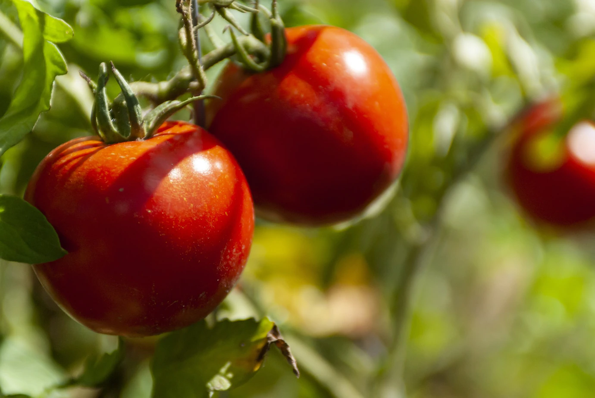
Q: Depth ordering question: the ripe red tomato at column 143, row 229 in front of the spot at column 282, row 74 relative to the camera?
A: yes
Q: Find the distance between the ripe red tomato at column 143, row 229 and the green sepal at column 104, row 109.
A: 4.0cm
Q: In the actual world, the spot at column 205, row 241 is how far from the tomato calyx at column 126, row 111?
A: 4.8cm
